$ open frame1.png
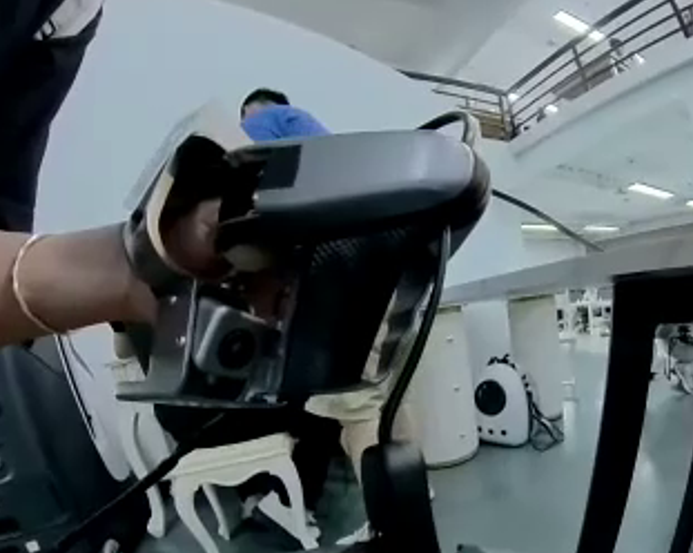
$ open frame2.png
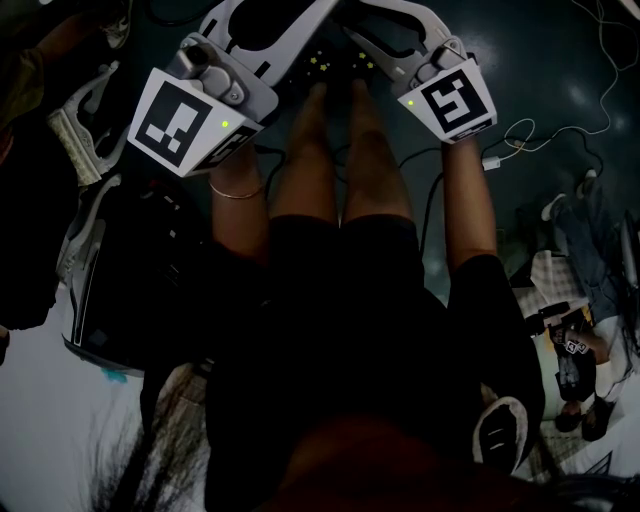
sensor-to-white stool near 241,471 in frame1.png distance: 0.89 meters
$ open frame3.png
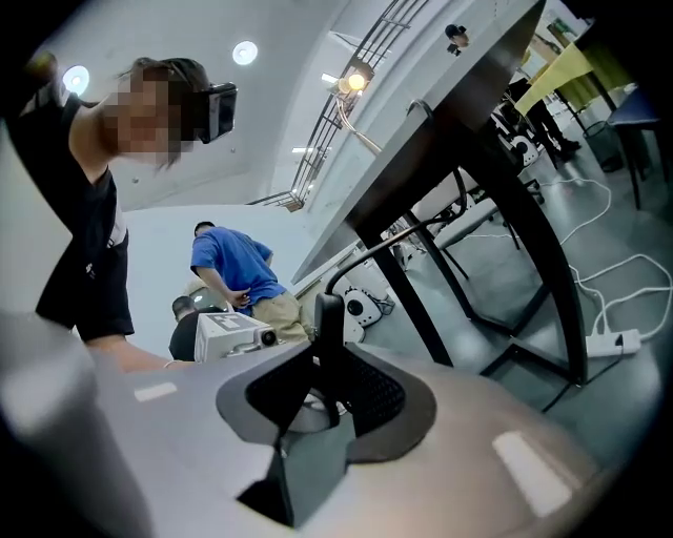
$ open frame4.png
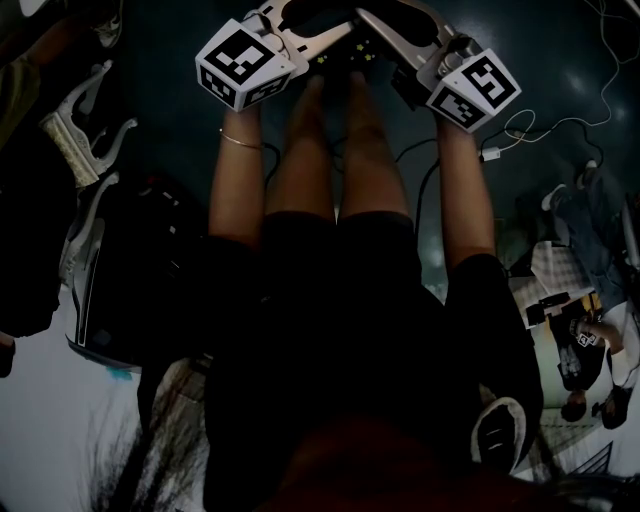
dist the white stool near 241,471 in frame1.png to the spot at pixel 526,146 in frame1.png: 4.66 meters
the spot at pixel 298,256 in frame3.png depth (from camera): 2.22 meters
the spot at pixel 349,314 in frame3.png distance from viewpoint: 1.57 meters
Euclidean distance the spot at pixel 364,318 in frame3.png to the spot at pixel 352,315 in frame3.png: 0.13 meters
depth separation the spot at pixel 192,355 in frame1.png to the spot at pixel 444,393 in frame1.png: 1.19 meters
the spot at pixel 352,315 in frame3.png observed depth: 1.63 meters
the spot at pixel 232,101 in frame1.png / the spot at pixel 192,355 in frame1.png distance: 2.12 meters
